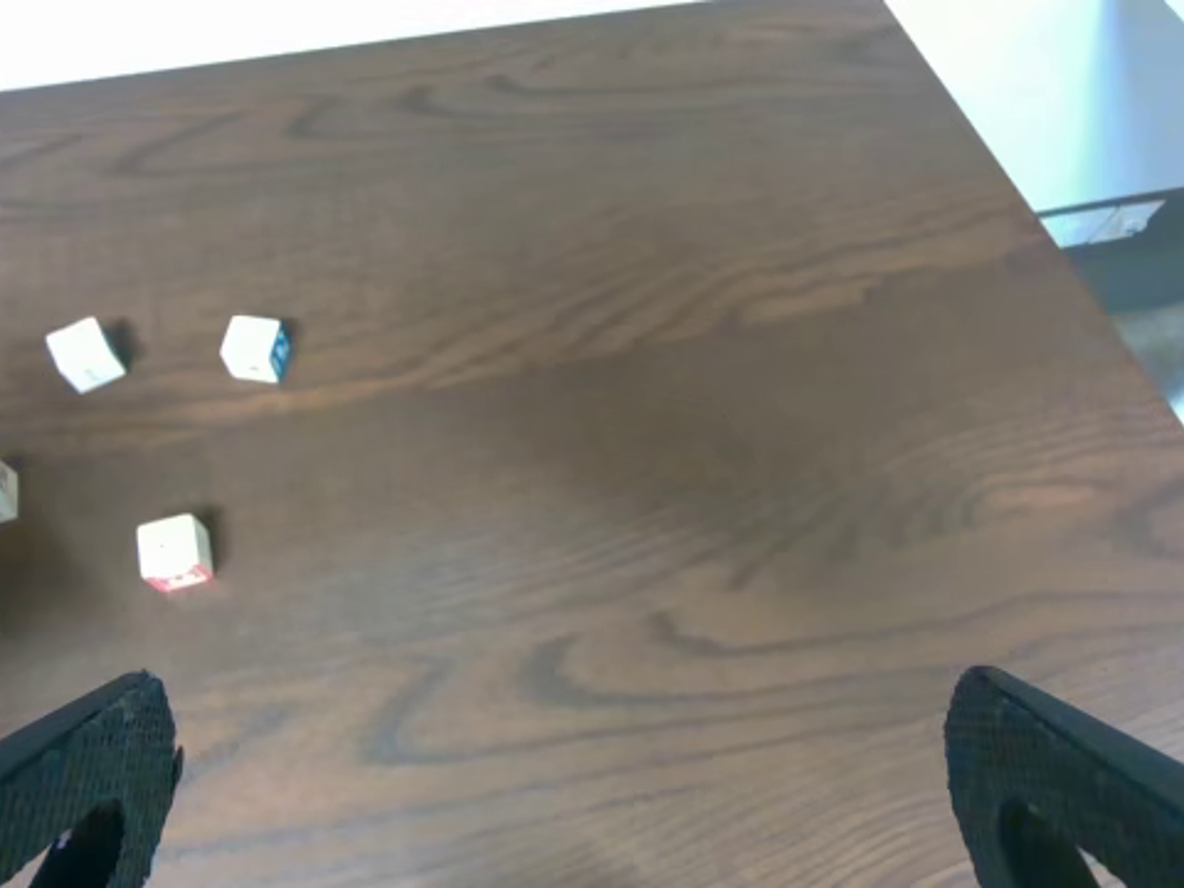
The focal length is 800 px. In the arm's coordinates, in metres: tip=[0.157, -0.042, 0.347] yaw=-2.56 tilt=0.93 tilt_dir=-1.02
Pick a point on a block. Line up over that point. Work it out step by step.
Block: pixel (173, 538)
Spot straight below the gripper: (521, 841)
Error right in the image: about -0.196 m
Error up in the image: about 0.148 m
Image right, in the arm's axes = (cos(yaw), sin(yaw)) = (cos(-2.56), sin(-2.56)) = (-0.836, -0.549)
Image up, in the arm's axes = (-sin(yaw), cos(yaw)) = (0.549, -0.836)
Move = error right * image right + error up * image up = -0.196 * (-0.836, -0.549) + 0.148 * (0.549, -0.836) = (0.245, -0.016) m
Goal = tip + move = (0.157, -0.042) + (0.245, -0.016) = (0.402, -0.058) m
Distance to move = sqrt(0.245^2 + (-0.016)^2) = 0.246 m
Lined up before the move (within 0.02 m)? 0.246 >= 0.02, so no
